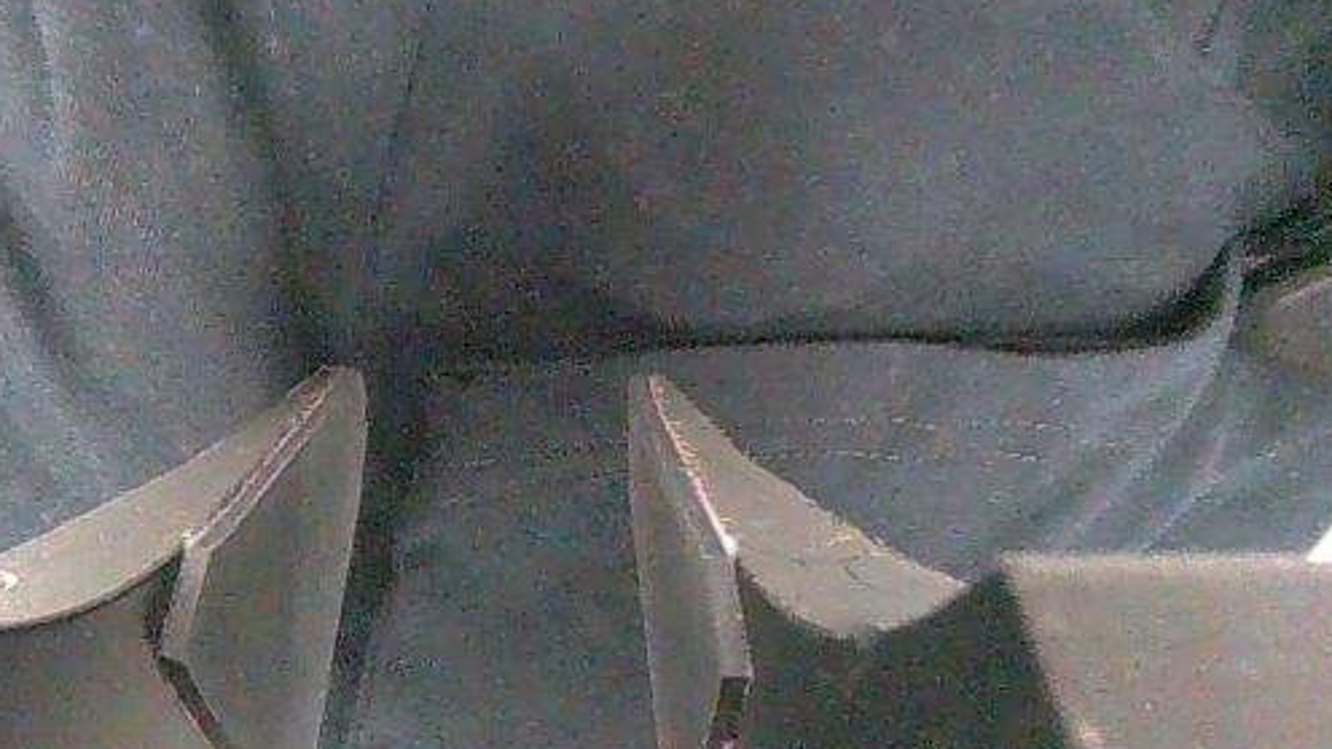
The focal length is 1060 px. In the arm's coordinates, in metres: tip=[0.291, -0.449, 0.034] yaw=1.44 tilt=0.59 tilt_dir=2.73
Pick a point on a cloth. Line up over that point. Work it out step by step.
Cloth: pixel (498, 14)
Where the gripper would land: (486, 388)
Offset right in the picture ≈ 0.002 m
Offset up in the picture ≈ 0.053 m
Picture right, in the arm's axes = (cos(yaw), sin(yaw)) = (cos(1.44), sin(1.44)) = (0.130, 0.991)
Picture up, in the arm's axes = (-sin(yaw), cos(yaw)) = (-0.991, 0.130)
Move = offset right · picture right + offset up · picture up = 0.002 · (0.130, 0.991) + 0.053 · (-0.991, 0.130) = (-0.052, 0.009) m
Target = tip + move = (0.291, -0.449) + (-0.052, 0.009) = (0.239, -0.440) m
Length of the move = √((-0.052)² + 0.009²) = 0.053 m
Already lined up (within 0.02 m)? 0.053 ≥ 0.02, so no
